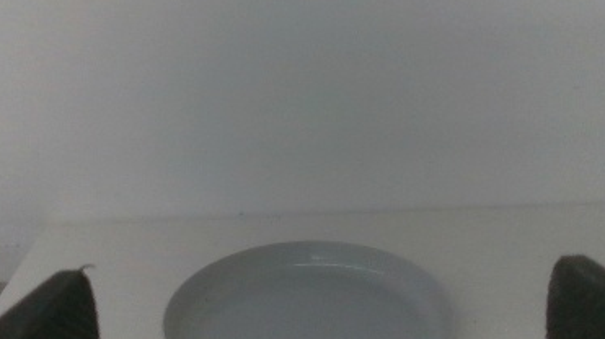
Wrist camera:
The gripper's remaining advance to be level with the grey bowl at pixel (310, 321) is 31 centimeters.
